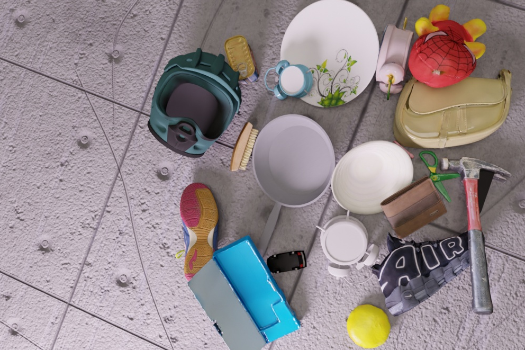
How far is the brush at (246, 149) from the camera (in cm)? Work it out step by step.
Opposite edges: (250, 122), (234, 171)
Real size across the view ≈ 11.8 cm
Size in pixels = √((250 − 234)² + (171 − 122)²) = 52 px
Focal length ≈ 490 px
Depth = focal length × real size ÷ size in pixels = 490 × 11.8 ÷ 52 = 111.2 cm
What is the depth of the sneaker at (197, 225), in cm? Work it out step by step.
Opposite edges: (191, 183), (197, 272)
Real size across the view ≈ 20.3 cm
Size in pixels = √((197 − 191)² + (272 − 183)²) = 89 px
Depth = focal length × real size ÷ size in pixels = 490 × 20.3 ÷ 89 = 111.8 cm
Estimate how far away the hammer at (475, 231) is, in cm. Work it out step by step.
Opposite edges: (456, 159), (491, 313)
Real size across the view ≈ 31.3 cm
Size in pixels = √((491 − 456)² + (313 − 159)²) = 158 px
Depth = focal length × real size ÷ size in pixels = 490 × 31.3 ÷ 158 = 97.1 cm
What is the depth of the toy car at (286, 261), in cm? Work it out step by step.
Opposite edges: (266, 264), (306, 258)
Real size across the view ≈ 8.9 cm
Size in pixels = √((306 − 266)² + (264 − 258)²) = 40 px
Depth = focal length × real size ÷ size in pixels = 490 × 8.9 ÷ 40 = 109.0 cm
